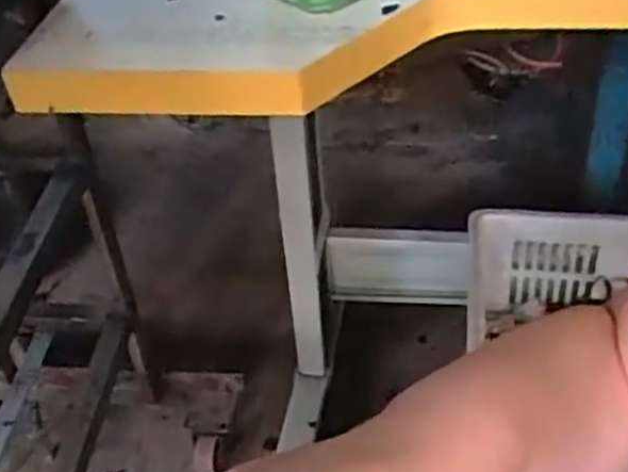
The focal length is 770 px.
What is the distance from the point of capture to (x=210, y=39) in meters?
0.57

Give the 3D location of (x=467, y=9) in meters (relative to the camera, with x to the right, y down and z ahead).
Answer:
(0.119, -0.176, 0.588)

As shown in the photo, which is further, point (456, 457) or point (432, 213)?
point (432, 213)

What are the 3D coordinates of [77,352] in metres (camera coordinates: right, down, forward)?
(-0.363, 0.178, 1.192)

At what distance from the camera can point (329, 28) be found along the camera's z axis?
1.867 ft

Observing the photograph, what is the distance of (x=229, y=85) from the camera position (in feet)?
1.76

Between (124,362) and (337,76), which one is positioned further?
(124,362)

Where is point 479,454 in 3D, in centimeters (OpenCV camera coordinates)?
(5.4, 7.2, 25.5)

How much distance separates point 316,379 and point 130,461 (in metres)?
0.31

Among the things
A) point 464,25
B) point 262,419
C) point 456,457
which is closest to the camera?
point 456,457

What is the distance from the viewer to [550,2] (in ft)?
1.93

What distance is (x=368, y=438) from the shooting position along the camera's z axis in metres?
0.26

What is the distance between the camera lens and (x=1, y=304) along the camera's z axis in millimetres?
692

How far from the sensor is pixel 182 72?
53.7cm

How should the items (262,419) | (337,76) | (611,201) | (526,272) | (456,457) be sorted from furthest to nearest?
(611,201) > (262,419) > (526,272) > (337,76) > (456,457)

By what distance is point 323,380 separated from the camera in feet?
4.08

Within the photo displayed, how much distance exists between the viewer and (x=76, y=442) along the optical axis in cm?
124.0

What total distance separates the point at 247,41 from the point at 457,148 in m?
1.24

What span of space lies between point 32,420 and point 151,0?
0.85 metres

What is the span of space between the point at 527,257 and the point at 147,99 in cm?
69.4

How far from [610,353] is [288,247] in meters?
0.76

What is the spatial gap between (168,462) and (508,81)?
4.617ft
